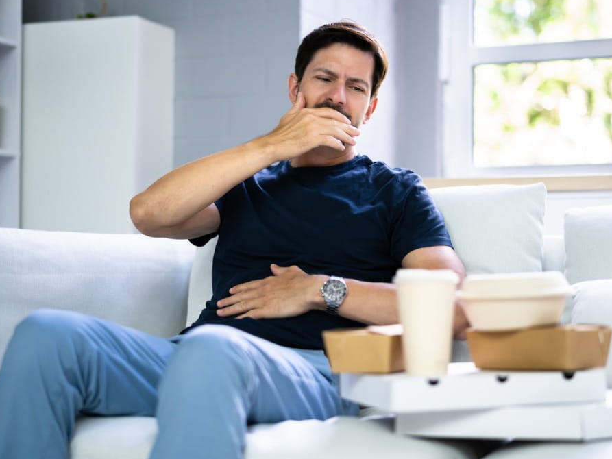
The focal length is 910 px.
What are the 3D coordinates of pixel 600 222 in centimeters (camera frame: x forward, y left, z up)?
(193, -63, 2)

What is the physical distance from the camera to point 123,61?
3094 millimetres

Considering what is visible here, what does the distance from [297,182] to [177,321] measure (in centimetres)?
48

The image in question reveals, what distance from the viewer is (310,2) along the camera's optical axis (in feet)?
9.85

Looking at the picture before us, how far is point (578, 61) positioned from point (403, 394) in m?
2.43

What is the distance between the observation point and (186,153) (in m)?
3.15

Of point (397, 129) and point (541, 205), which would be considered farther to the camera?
point (397, 129)

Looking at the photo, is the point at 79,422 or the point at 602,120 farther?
the point at 602,120

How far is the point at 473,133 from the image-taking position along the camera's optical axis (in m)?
3.44

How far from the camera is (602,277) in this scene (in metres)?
1.89

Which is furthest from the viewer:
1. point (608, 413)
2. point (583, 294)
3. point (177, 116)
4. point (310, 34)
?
point (177, 116)

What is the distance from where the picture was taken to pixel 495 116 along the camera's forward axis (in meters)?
3.40

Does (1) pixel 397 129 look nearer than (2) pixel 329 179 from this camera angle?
No

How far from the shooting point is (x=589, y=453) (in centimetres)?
121

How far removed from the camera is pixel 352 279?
5.75 feet

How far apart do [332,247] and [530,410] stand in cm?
71

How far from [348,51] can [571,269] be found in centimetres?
68

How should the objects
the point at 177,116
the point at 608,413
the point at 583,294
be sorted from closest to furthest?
1. the point at 608,413
2. the point at 583,294
3. the point at 177,116

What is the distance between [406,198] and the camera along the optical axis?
1883 mm

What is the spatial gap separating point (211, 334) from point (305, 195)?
2.29 feet

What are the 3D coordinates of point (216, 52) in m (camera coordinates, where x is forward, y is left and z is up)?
(3.10, 0.31, 0.60)

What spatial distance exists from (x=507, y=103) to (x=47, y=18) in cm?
176

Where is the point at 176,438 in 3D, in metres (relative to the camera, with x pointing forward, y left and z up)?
(1.18, 0.17, -0.27)
